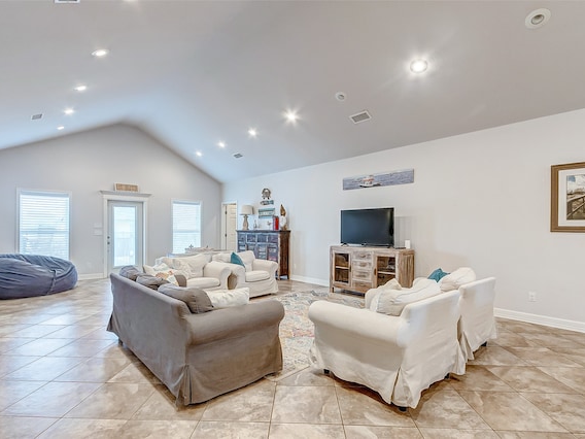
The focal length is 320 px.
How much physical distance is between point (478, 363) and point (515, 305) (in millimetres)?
1897

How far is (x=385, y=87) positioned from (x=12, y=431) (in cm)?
496

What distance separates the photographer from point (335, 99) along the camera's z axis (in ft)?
16.0

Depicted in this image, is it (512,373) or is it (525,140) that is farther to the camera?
(525,140)

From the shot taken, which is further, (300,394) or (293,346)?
(293,346)

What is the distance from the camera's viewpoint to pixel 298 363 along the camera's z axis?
3.07 meters

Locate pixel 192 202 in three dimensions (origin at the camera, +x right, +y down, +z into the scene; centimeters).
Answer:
(-297, -50, 947)

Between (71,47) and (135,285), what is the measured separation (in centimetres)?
239

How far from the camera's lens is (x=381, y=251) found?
5424 mm

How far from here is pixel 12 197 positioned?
22.4ft

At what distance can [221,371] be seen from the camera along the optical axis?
2.46 meters

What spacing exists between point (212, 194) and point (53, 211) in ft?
13.1

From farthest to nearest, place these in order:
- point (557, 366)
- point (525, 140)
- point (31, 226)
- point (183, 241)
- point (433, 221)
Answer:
point (183, 241)
point (31, 226)
point (433, 221)
point (525, 140)
point (557, 366)

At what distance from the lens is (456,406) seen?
235 cm

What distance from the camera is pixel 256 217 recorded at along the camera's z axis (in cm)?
872

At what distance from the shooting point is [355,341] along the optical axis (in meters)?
2.52

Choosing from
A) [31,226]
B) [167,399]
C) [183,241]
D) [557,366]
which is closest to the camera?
[167,399]

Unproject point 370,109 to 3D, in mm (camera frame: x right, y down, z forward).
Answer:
(1196, -1686, 4899)

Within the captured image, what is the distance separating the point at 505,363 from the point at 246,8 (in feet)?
14.8

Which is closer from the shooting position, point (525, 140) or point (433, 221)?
point (525, 140)

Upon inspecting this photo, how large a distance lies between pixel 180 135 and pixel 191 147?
1.76 ft

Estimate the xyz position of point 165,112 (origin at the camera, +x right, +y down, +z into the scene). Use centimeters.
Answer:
(-276, -232, 696)

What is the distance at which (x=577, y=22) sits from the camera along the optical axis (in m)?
3.00
